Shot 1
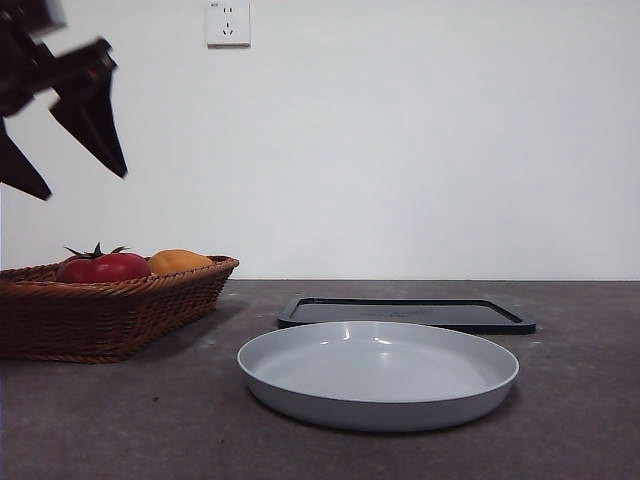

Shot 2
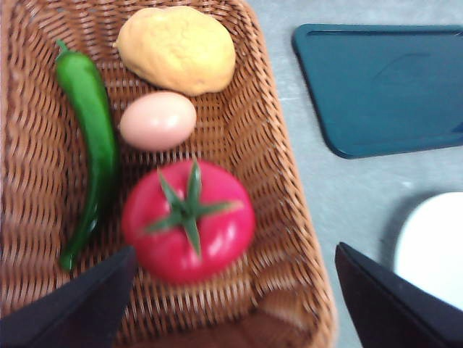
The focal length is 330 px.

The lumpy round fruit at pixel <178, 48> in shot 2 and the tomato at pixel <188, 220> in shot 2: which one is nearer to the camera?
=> tomato
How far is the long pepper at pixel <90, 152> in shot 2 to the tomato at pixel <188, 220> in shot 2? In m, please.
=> 0.10
